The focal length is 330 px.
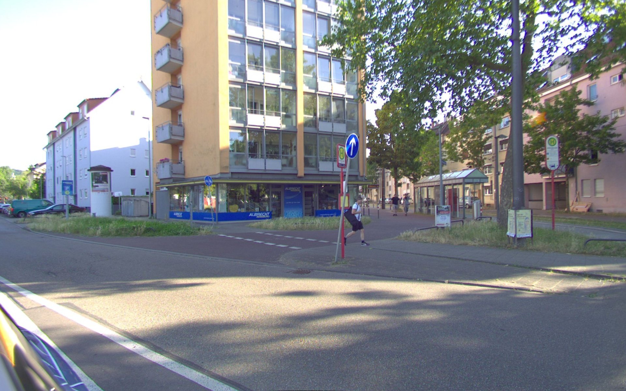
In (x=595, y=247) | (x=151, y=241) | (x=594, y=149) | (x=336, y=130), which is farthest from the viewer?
(x=594, y=149)

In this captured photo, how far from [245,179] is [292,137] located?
4719mm

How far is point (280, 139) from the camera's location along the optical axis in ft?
70.8

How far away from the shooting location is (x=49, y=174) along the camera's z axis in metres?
64.7

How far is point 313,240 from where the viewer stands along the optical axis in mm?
13038

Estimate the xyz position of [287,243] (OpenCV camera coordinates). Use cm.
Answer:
(-78, 181, 1240)

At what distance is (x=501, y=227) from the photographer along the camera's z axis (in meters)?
12.9

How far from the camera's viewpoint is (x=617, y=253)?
8.76 meters

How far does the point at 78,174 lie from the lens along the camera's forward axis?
46663 mm

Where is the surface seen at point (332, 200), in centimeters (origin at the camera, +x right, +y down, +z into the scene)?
(211, 54, 2829)

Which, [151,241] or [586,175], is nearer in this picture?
[151,241]

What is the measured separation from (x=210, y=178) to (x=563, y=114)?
29.0 m

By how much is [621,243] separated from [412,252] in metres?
6.29

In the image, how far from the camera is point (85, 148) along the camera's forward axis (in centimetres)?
4439

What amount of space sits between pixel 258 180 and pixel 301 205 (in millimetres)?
4267

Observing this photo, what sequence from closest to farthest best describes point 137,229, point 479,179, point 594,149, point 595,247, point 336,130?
point 595,247, point 137,229, point 479,179, point 336,130, point 594,149

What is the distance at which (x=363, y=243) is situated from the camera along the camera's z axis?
11.3 metres

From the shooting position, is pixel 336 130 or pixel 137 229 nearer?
pixel 137 229

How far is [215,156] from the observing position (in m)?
20.9

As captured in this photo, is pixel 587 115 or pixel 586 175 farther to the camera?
pixel 586 175

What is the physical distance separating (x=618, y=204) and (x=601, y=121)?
7.11 m

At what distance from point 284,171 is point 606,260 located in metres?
16.5

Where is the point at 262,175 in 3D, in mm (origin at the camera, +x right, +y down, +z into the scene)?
(-2952, -1182, 21059)
